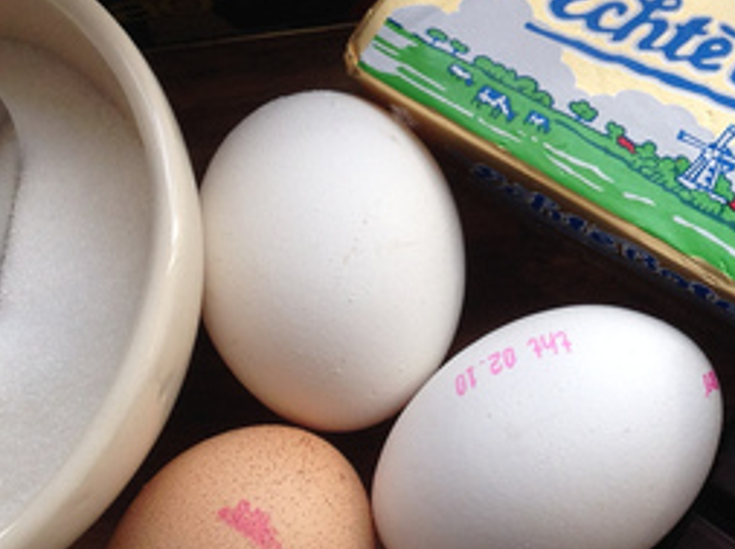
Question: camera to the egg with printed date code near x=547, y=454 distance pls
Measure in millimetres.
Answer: 368 mm.

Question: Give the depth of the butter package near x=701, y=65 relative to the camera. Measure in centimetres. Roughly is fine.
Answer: 40 cm.

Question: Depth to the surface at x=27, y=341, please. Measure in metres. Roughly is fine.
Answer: 0.38 m.

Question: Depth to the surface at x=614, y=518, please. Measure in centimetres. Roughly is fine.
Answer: 37 cm.

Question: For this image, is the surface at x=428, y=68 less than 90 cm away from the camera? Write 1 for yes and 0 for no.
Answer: 1

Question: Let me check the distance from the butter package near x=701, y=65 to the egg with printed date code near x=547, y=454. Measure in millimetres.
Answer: 68 mm.

